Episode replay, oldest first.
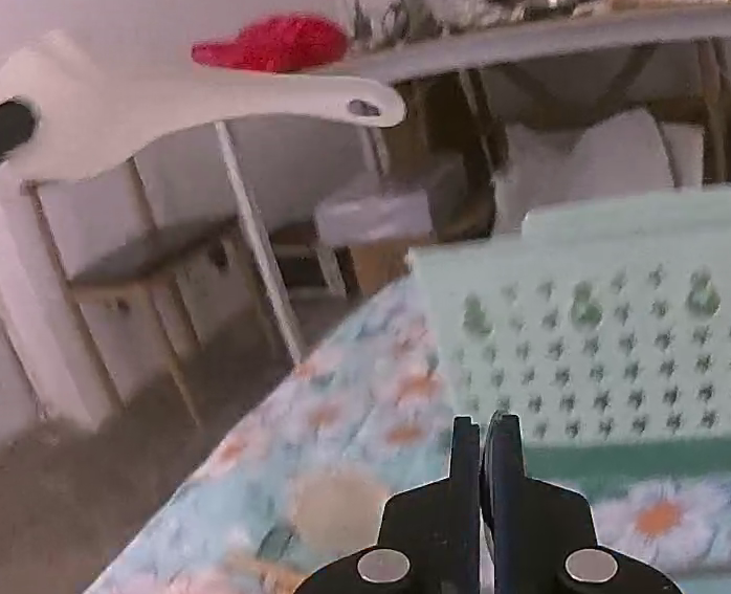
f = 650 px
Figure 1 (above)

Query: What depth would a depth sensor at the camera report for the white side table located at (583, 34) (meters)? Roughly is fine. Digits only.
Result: 0.86
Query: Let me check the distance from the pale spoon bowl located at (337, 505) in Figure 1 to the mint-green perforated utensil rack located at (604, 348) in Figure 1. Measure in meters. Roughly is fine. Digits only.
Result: 0.17
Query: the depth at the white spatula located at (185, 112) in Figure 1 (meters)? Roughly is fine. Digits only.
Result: 0.22
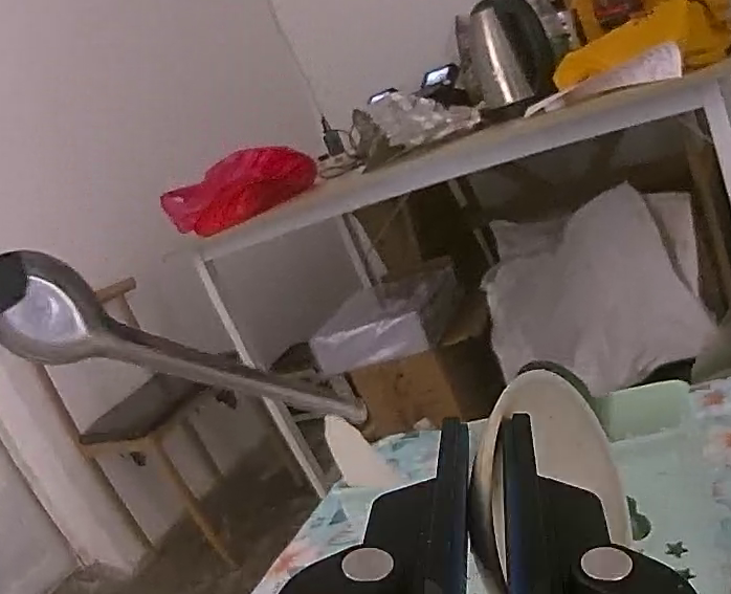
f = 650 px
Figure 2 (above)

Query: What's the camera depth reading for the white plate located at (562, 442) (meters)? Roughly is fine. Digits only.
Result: 0.16
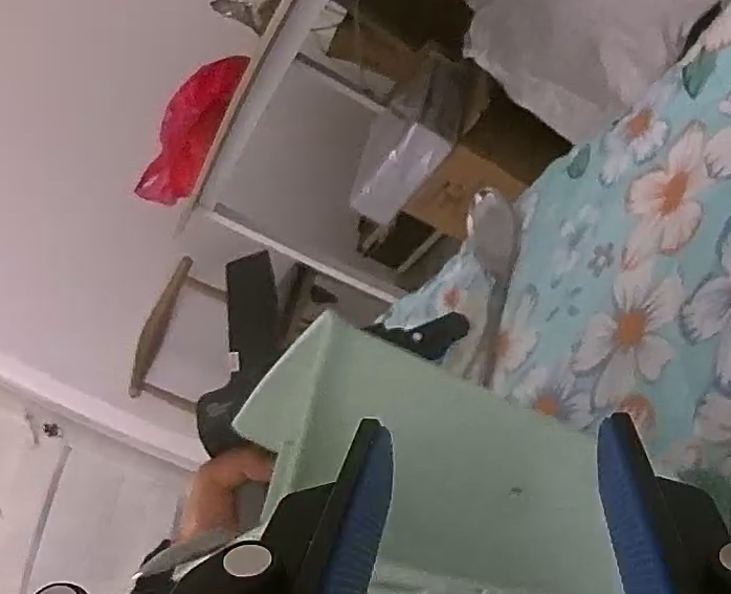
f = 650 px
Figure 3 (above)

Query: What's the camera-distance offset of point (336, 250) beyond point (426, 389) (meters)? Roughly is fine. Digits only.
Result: 1.89
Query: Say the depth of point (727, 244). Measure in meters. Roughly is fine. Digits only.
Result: 0.21
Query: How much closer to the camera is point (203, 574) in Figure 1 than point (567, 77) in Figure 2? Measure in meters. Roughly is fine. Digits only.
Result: 0.52
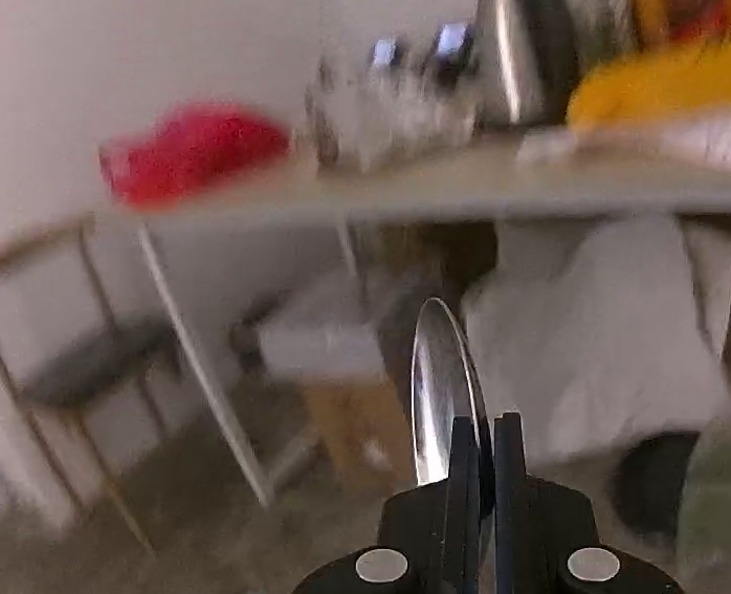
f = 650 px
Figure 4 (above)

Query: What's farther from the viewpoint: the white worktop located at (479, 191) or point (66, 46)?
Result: point (66, 46)
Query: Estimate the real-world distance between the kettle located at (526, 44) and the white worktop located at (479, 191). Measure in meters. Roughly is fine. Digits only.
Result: 0.22
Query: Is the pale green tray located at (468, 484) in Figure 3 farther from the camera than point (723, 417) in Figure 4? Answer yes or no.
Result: No.
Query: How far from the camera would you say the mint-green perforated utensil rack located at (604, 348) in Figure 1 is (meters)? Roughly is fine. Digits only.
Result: 0.30
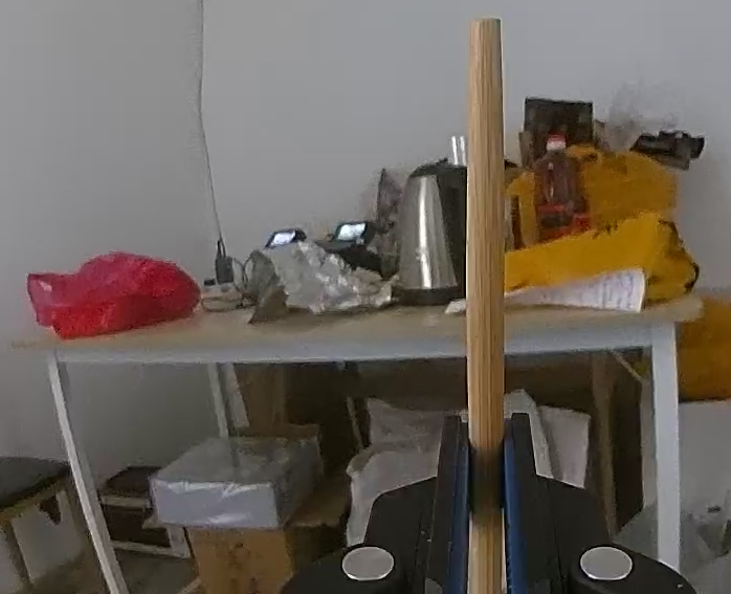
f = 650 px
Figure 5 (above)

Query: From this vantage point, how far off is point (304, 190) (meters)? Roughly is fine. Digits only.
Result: 2.30
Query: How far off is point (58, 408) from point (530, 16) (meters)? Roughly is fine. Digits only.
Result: 1.77
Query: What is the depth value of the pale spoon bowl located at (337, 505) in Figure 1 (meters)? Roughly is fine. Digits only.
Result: 0.35
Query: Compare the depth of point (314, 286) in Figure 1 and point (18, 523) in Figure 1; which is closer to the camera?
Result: point (18, 523) in Figure 1
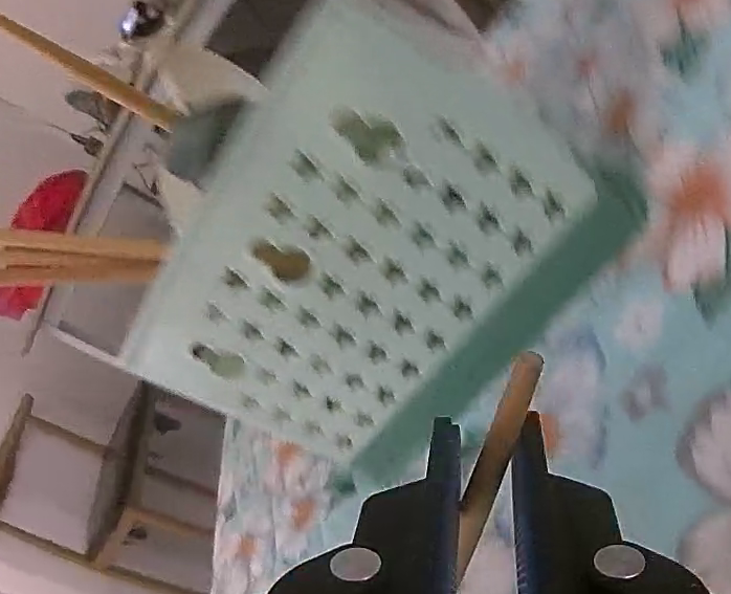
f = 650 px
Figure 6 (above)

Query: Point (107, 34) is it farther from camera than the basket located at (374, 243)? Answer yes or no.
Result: Yes.
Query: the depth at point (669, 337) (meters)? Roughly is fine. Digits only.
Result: 0.18
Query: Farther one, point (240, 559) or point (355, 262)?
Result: point (240, 559)
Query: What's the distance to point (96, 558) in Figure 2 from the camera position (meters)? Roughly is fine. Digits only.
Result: 1.69
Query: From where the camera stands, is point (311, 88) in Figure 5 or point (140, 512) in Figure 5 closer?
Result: point (140, 512) in Figure 5
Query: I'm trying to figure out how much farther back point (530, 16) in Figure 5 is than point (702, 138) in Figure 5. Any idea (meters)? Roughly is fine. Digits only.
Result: 0.27
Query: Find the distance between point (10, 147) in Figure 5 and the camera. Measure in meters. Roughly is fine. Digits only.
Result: 1.66
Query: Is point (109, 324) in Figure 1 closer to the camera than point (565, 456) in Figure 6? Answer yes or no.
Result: No.
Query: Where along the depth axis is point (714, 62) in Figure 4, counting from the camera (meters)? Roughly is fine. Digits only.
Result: 0.48
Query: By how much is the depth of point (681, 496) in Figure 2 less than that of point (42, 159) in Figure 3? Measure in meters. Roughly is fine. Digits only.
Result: 1.53
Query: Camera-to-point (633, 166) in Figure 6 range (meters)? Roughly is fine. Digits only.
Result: 0.24
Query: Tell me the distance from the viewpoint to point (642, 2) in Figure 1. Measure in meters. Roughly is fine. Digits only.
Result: 0.80
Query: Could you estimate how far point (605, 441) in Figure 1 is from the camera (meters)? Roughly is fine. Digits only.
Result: 0.32
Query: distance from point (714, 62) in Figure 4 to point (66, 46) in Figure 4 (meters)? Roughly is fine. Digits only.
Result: 1.60
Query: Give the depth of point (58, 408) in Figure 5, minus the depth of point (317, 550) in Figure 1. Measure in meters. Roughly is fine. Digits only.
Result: 0.87
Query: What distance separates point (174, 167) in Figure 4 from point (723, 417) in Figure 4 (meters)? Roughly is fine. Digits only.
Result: 1.10
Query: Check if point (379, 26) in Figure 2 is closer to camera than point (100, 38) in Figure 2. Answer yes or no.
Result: No.
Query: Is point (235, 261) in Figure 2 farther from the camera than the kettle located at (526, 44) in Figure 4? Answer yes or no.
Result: Yes.
